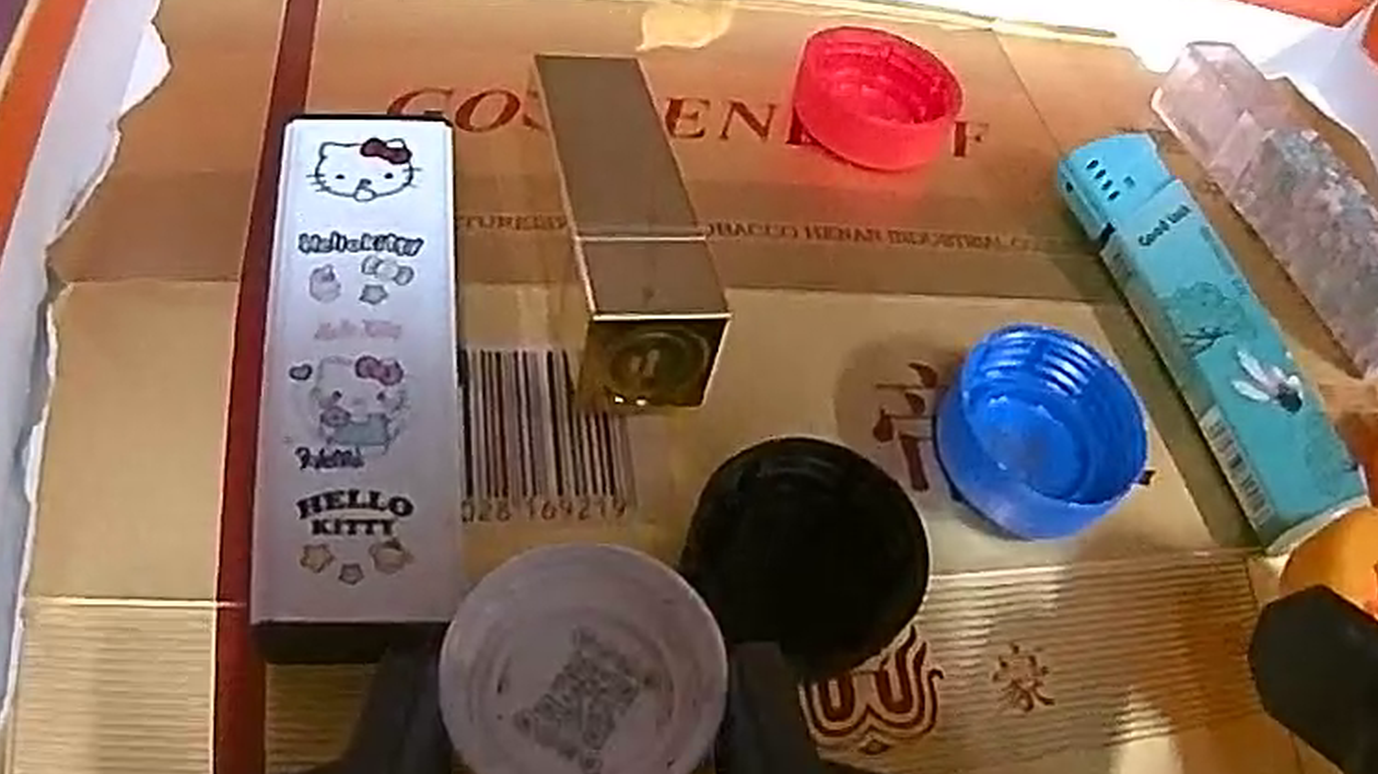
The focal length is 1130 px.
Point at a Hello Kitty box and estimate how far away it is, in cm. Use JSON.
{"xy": [358, 373], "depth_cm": 13.8}
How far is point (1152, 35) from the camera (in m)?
0.235
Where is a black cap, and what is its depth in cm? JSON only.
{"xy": [809, 542], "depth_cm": 13.4}
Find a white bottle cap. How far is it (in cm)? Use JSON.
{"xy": [584, 680], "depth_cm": 12.2}
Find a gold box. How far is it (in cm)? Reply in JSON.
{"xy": [630, 253], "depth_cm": 14.5}
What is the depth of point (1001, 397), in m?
0.155
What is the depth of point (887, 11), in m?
0.227
